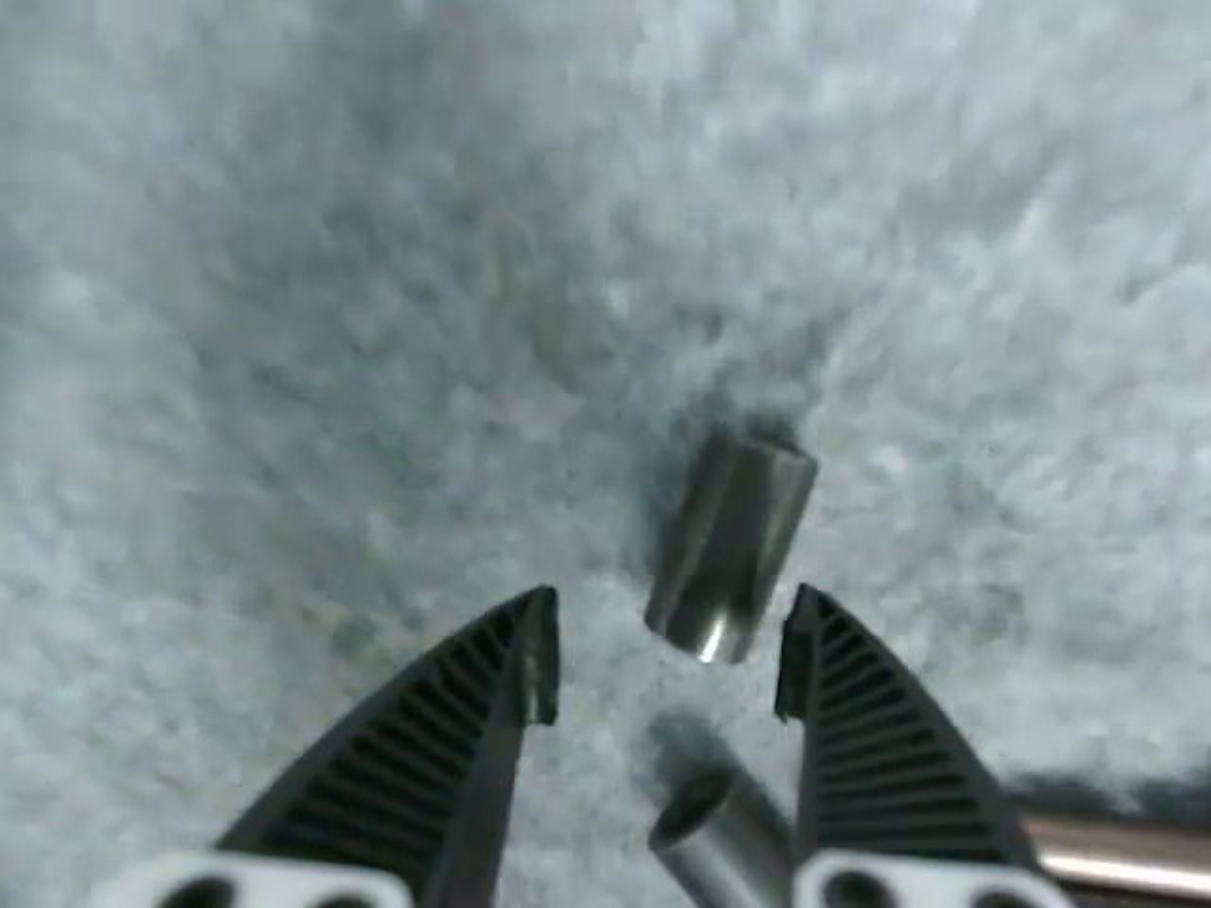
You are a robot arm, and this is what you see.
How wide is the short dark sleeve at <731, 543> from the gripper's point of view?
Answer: 20 mm
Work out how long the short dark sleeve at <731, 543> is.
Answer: 37 mm
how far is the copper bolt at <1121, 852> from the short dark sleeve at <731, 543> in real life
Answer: 75 mm
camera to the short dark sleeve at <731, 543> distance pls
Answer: 136 mm
